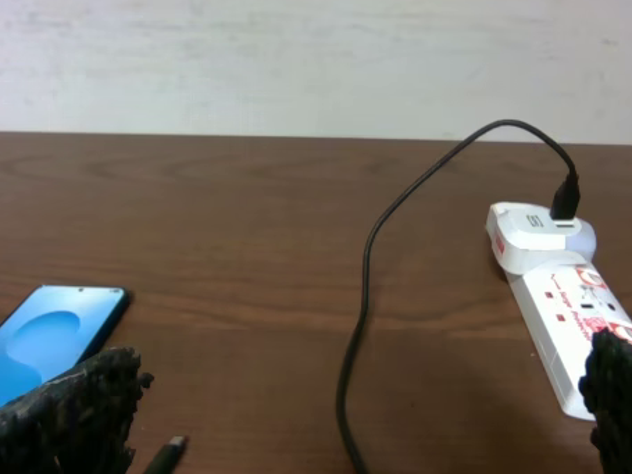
Query: Which answer, right or left, is the mistaken side of the gripper where the black plug sits in the camera view?
(A) right
(B) left
Result: B
Query: If this photo were flipped left to right, which half would the black plug appear in, right or left?
(A) right
(B) left
Result: B
Query: In an image editor, if I drag the phone horizontally until it overlaps the gripper, which direction, left or right, do I drag?
(A) left
(B) right
Result: B
